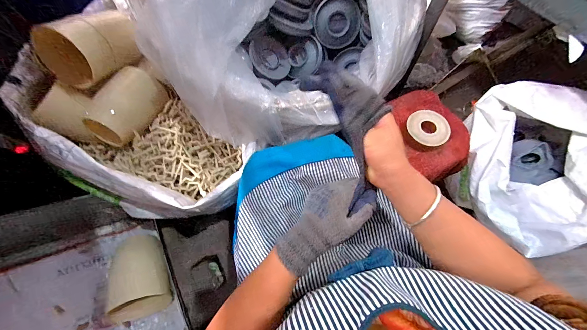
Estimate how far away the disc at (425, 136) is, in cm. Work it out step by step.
Edges: (406, 127), (450, 128)
Physical size: about 10.8 cm
Apparent size = sqrt((450 - 406)^2 + (128 - 127)^2) = 44 px
Focal length: about 250 px
Distance from the camera = focal length * physical size / apparent size = 250 * 10.8 / 44 = 61.4 cm
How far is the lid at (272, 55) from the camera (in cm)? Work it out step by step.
Edges: (269, 36), (269, 79)
Physical size: about 13.5 cm
Apparent size = 79 - 36 = 43 px
Distance from the camera = focal length * physical size / apparent size = 250 * 13.5 / 43 = 78.5 cm
